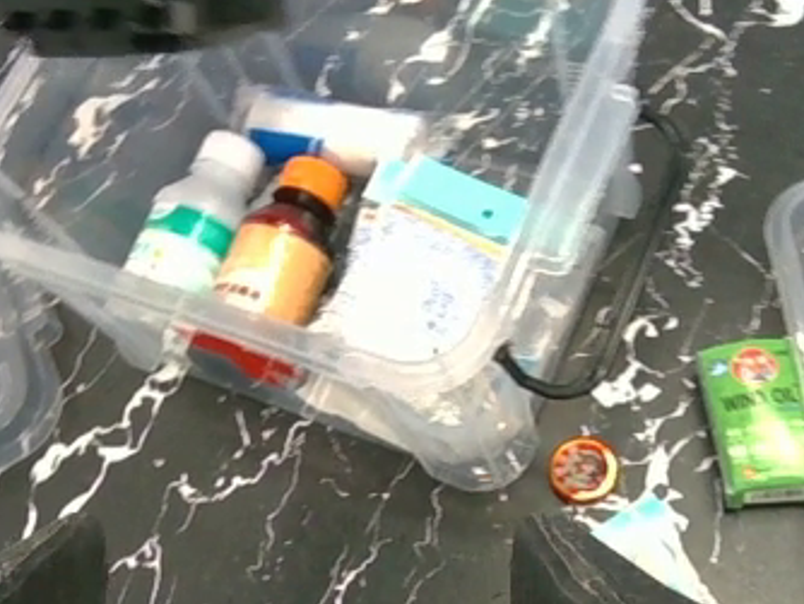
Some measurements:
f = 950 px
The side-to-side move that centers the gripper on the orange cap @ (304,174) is 1 centimeter left.
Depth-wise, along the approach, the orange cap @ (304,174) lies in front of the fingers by 26 centimeters.
